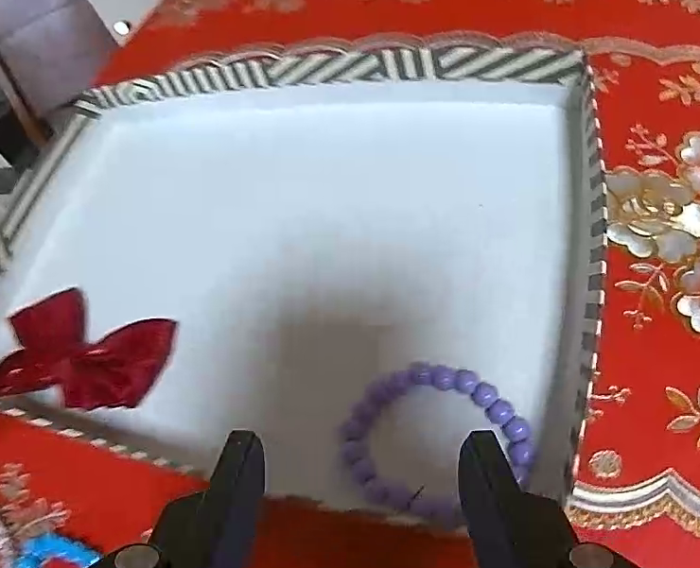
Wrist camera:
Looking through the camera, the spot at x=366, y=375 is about 23.6 centimeters away.
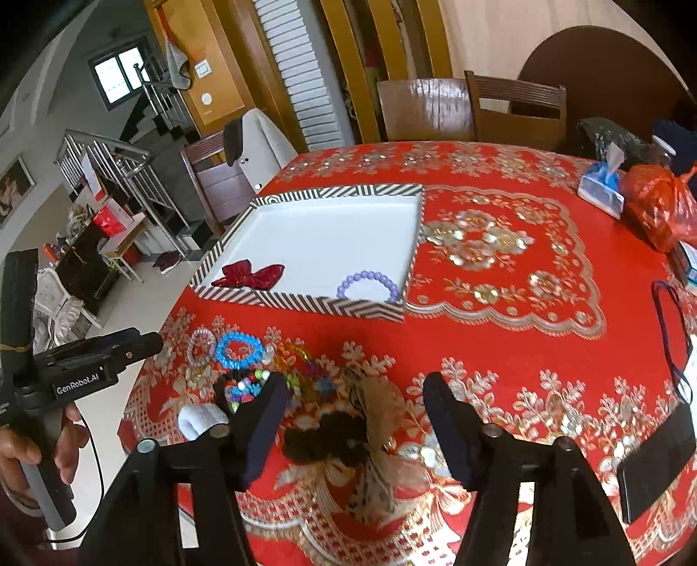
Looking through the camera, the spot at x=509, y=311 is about 25.9 centimeters away.
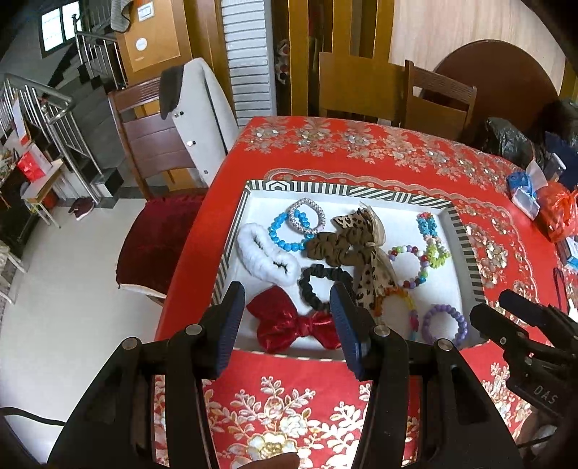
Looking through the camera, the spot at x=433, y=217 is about 31.1 centimeters away.
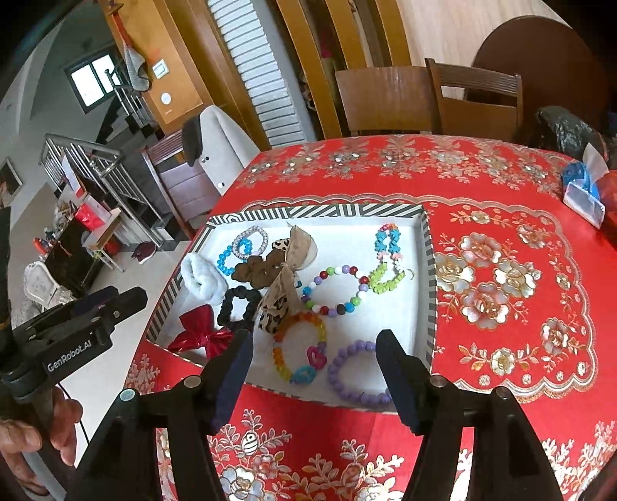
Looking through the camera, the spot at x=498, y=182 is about 29.5 centimeters away.
